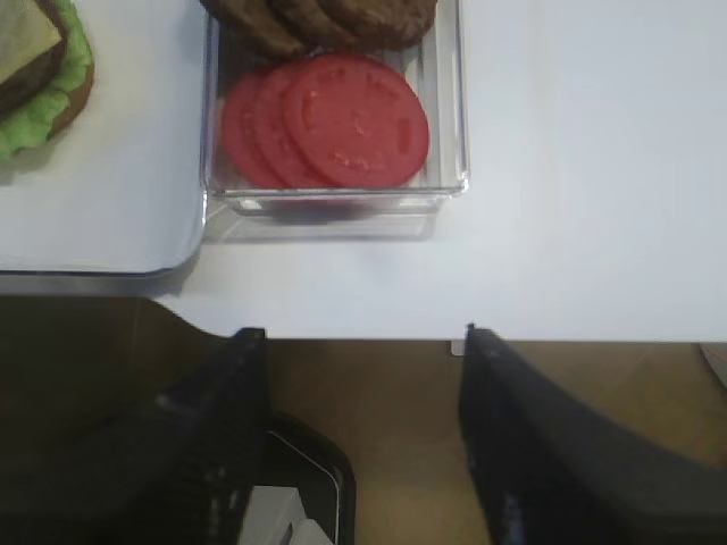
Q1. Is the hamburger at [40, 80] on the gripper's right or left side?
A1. I'm going with left.

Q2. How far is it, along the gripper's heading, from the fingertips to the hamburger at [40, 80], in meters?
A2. 0.208 m forward.

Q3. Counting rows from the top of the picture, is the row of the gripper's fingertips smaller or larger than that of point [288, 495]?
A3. The row number is smaller for the gripper's fingertips.

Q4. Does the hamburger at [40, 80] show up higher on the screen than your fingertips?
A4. Yes.

